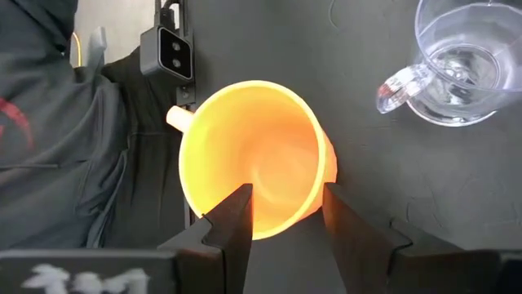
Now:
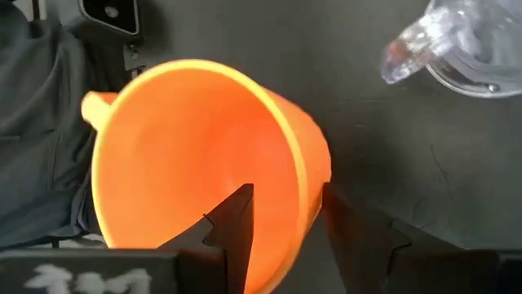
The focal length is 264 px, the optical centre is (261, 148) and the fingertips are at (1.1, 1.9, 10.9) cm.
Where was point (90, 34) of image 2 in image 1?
[158, 79]
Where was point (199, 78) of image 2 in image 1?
[253, 96]
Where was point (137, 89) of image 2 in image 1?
[211, 103]
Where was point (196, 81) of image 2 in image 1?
[251, 98]
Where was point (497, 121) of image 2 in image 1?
[462, 143]
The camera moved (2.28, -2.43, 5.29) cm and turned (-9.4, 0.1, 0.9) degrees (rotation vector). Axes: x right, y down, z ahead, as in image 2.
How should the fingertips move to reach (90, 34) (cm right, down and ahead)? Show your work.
Same point in image 1: (158, 79)
Lens distortion: small
With the camera's turn undone = (158, 79) rotated by (9.4, -0.1, -0.9) degrees = (150, 32)
Shift in x = 150 - 90 = 60 px
Pixels from centre = 150 - 261 = -111 px
Depth = (focal length * move right - pixels from centre * move ahead) / shift = (264 * 2.28 - (-111) * 5.29) / 60 = (601.92 - (-587.19)) / 60 = 1189.11 / 60 = 19.8 cm
Right of the camera ≈ -13.0 cm
Down from the camera ≈ -8.7 cm
Offset = (right, down, depth) - fingertips = (-13.0, -8.7, 19.8) - (1.1, 1.9, 10.9) = (-14.1, -10.6, 8.9) cm
Between the fingers? no
